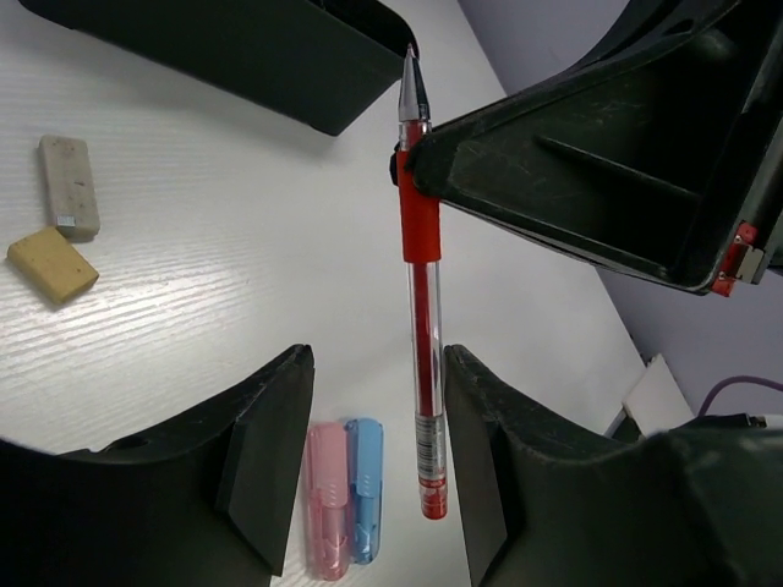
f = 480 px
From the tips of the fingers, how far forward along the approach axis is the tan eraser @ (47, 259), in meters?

0.073

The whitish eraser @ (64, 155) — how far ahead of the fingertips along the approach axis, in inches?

5.2

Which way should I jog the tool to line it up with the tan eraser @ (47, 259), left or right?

left

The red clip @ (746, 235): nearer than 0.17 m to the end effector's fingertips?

Yes

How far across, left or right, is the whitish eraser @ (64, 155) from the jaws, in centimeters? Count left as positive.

+16.5

